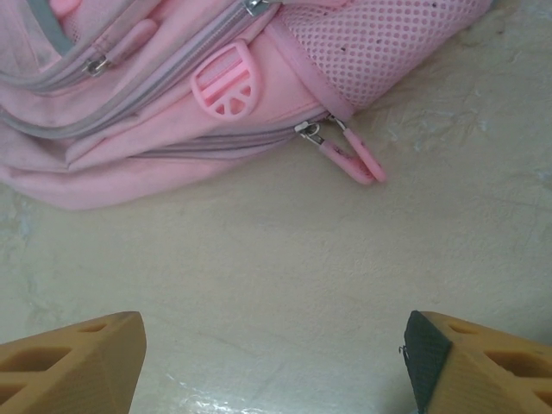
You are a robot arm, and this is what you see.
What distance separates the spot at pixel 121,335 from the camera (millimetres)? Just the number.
81
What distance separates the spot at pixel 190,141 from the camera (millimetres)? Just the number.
182
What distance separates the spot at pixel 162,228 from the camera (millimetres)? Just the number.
210
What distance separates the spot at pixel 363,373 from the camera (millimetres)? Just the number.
162
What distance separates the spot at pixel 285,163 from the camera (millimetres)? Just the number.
186
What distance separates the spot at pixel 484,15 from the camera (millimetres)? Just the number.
158
